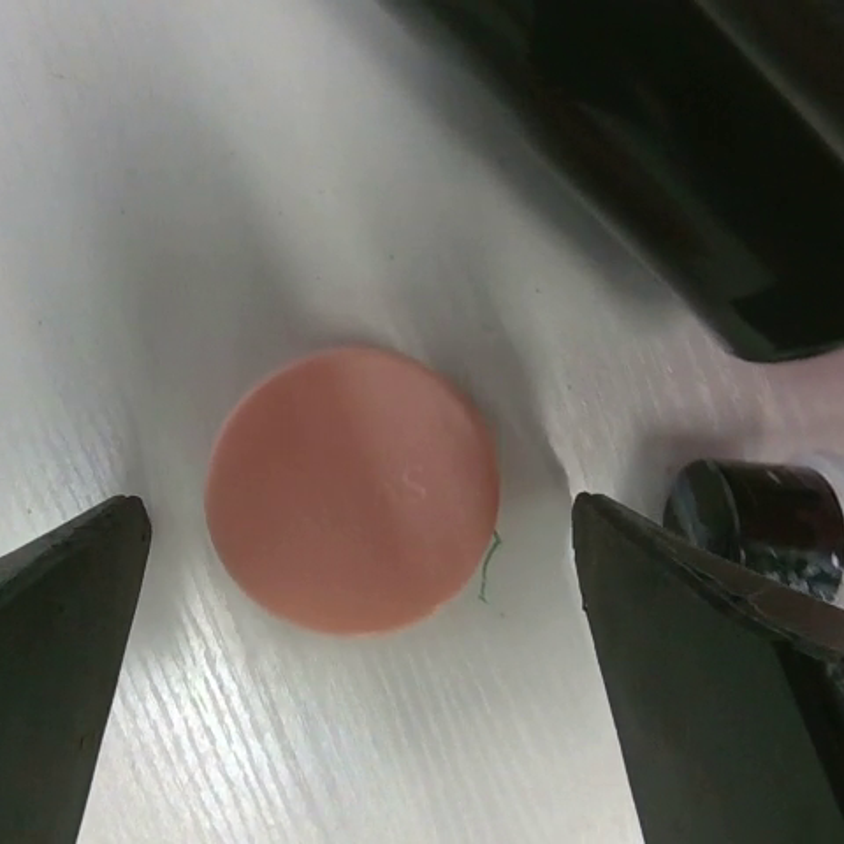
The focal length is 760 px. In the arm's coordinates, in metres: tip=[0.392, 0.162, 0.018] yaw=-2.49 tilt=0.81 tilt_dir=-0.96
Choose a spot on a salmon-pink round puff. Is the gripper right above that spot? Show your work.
Salmon-pink round puff: pixel (352, 487)
Spot straight below the gripper: (353, 510)
Gap right in the image ≈ -0.001 m
Gap up in the image ≈ 0.006 m
Image right, in the arm's axes = (cos(yaw), sin(yaw)) = (cos(-2.49), sin(-2.49)) = (-0.795, -0.606)
Image up, in the arm's axes = (-sin(yaw), cos(yaw)) = (0.606, -0.795)
Move = gap right * image right + gap up * image up = -0.001 * (-0.795, -0.606) + 0.006 * (0.606, -0.795) = (0.004, -0.004) m
Target = tip + move = (0.392, 0.162) + (0.004, -0.004) = (0.396, 0.158) m
Length of the move = sqrt(0.004^2 + (-0.004)^2) = 0.006 m
Lined up (within 0.02 m)? 0.006 < 0.02, so yes
